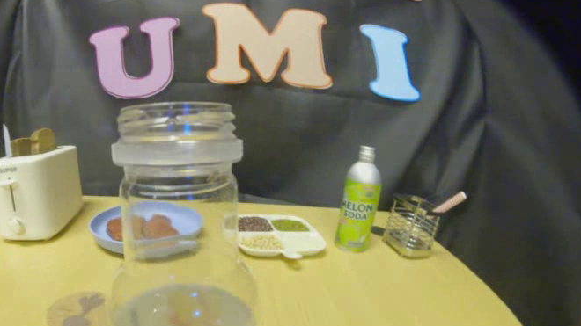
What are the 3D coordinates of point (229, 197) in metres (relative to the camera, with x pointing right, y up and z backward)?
(-0.019, -0.012, -0.088)

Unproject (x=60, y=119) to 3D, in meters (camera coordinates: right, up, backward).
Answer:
(-0.730, 0.226, -0.739)

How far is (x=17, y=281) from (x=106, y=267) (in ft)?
0.457

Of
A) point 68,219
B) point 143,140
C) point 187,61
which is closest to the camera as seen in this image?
point 143,140

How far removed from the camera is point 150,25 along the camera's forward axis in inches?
28.73

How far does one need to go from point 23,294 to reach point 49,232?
0.181 metres

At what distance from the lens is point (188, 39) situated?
752 millimetres

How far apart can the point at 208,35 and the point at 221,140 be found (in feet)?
2.685

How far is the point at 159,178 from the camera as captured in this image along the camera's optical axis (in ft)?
0.245

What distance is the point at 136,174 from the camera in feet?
0.245

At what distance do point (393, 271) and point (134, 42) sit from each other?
3.076 ft

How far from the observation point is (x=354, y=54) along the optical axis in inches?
31.40

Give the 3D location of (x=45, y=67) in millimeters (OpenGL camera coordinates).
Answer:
(-763, 463, -688)

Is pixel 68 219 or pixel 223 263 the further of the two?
pixel 68 219

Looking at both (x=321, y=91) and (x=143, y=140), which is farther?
(x=321, y=91)

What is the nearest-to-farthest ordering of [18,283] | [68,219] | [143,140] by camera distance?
[143,140] → [18,283] → [68,219]

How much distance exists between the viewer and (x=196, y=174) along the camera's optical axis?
0.079 meters

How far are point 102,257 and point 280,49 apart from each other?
0.746m

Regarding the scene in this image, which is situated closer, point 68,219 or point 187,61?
point 68,219

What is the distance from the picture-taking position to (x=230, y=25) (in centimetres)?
75.5

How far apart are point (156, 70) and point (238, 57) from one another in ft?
0.797

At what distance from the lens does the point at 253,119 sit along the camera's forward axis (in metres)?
0.812

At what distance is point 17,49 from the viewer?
63.3 centimetres
